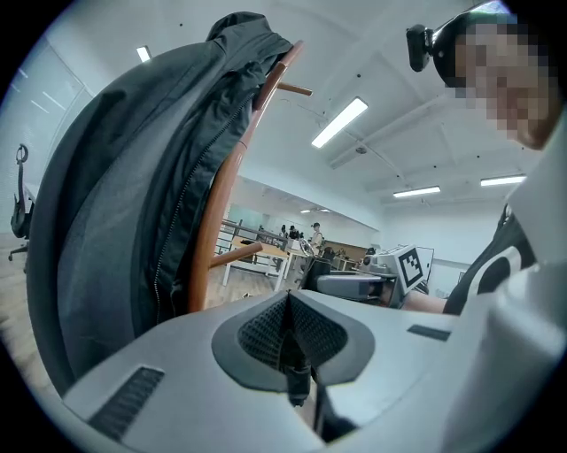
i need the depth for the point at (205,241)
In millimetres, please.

About 179 mm

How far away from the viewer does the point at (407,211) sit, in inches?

About 142.4 in

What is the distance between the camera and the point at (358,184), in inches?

About 157.7 in

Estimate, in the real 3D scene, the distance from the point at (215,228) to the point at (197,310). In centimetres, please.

About 13.9 cm

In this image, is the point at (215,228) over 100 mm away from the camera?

Yes

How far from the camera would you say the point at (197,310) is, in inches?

About 6.8 in

